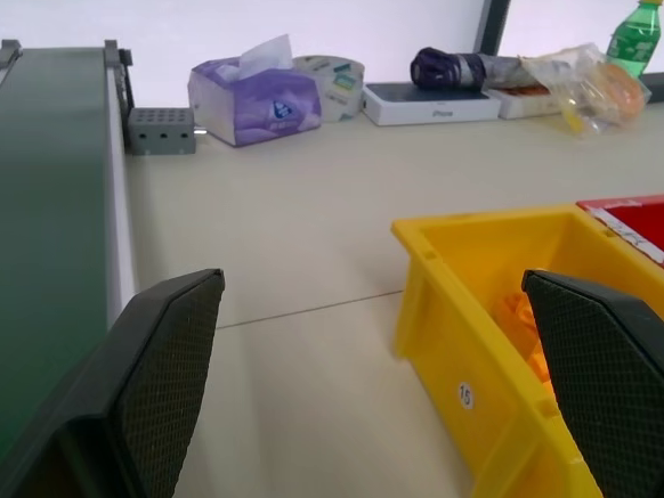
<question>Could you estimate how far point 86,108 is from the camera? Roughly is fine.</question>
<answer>It's 36 cm away.</answer>
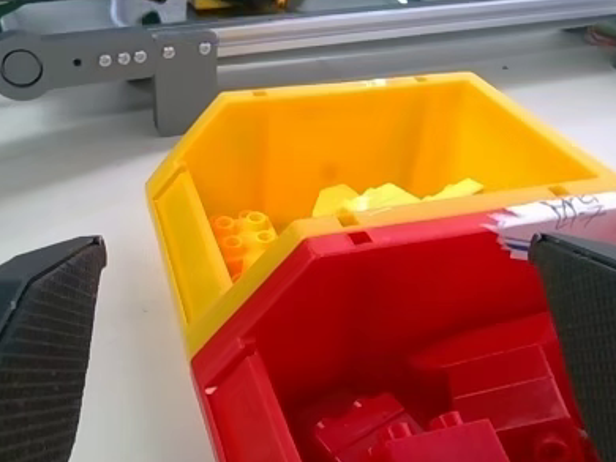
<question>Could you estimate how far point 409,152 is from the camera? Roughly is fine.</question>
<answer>It's 33 cm away.</answer>
